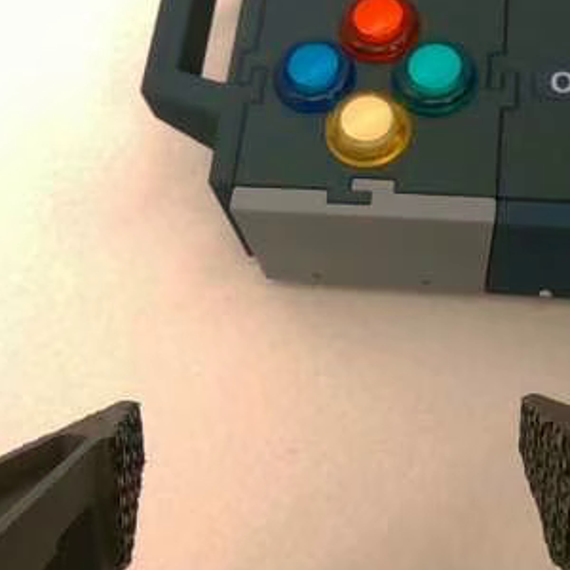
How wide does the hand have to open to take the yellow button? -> 3.2 cm
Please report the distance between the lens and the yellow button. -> 31.1 cm
